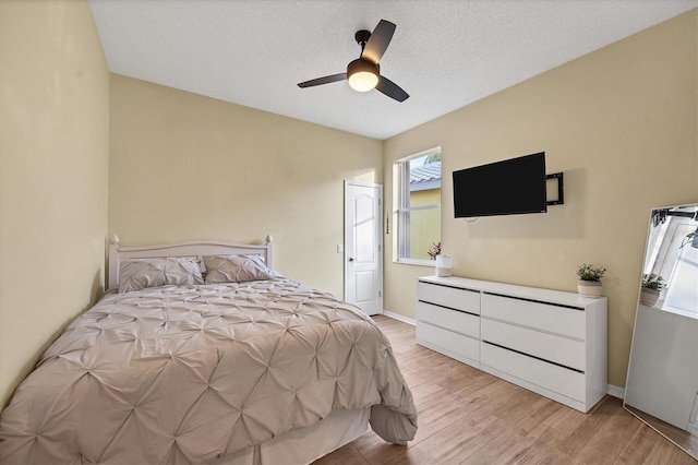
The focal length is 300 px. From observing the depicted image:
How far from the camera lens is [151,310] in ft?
5.88

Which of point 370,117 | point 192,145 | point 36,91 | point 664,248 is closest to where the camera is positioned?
point 36,91

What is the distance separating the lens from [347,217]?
4375 mm

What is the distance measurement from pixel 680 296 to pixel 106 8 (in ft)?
14.2

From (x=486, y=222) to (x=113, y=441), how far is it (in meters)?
3.35

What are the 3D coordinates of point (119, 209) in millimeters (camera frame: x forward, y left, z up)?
(2904, 2219, 227)

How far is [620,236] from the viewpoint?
2354mm

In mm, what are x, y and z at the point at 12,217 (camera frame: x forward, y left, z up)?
(1085, 1215, 53)

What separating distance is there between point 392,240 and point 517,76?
254 centimetres

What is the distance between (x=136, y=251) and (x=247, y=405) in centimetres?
234

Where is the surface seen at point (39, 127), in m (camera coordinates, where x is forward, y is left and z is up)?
(1.32, 1.36, 0.46)

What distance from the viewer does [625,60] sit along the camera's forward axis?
2.34 m

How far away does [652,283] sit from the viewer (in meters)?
2.14

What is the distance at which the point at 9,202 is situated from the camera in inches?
41.8

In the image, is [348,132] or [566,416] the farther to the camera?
[348,132]

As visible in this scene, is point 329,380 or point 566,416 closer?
point 329,380

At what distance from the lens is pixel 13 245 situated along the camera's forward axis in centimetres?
109

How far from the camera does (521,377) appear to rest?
98.6 inches

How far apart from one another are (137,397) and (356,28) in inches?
99.9

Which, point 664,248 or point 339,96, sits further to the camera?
point 339,96

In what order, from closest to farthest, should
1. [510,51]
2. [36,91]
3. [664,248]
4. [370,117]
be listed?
[36,91] < [664,248] < [510,51] < [370,117]

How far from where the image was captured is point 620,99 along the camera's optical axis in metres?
2.37

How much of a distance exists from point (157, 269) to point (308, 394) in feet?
6.51
